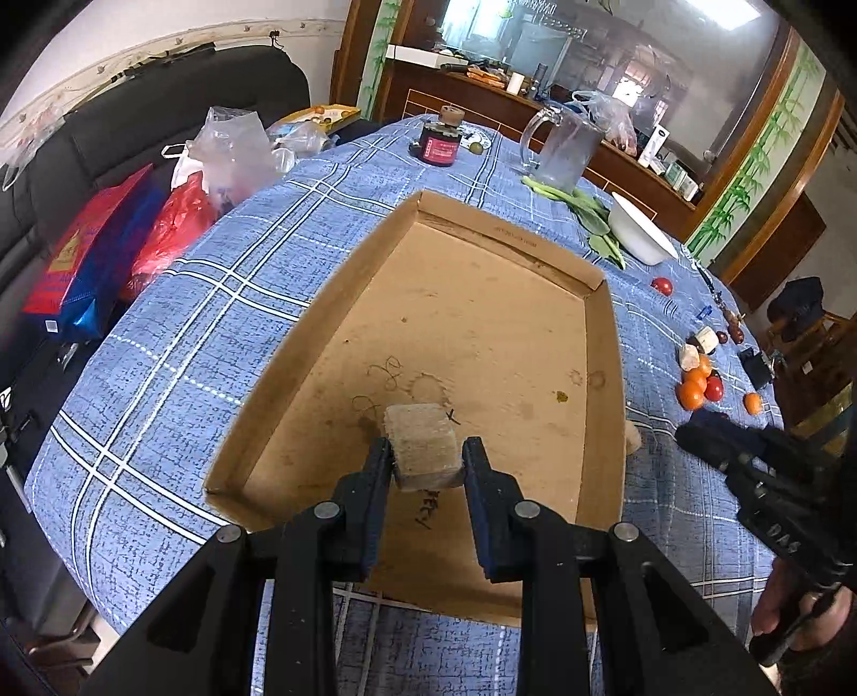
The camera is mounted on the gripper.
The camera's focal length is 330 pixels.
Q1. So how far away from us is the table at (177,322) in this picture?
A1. 17.5 cm

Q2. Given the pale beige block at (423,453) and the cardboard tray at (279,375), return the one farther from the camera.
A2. the cardboard tray

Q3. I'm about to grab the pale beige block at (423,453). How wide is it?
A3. 2.2 cm

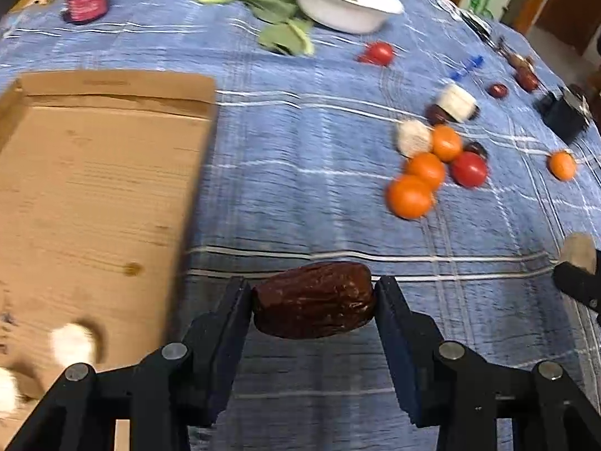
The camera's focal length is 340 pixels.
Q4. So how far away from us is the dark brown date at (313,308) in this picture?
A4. 10.5 cm

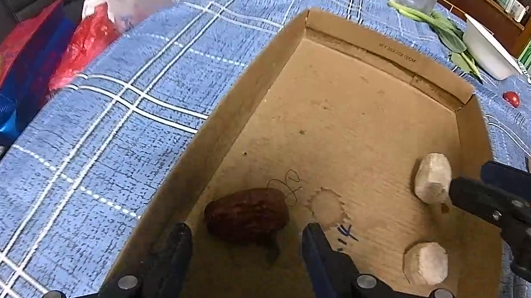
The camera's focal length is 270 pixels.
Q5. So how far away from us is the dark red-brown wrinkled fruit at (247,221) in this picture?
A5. 13.6 cm

